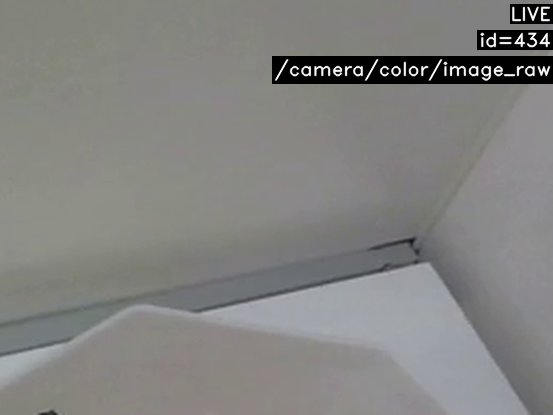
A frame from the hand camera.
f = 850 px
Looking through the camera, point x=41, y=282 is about 56.8 centimetres away.
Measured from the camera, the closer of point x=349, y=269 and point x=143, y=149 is point x=143, y=149.
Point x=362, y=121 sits 59.4 centimetres from the camera.
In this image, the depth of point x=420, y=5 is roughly 52.5 centimetres.
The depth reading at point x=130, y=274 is 60.8 centimetres.
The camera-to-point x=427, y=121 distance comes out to 63.1 centimetres.
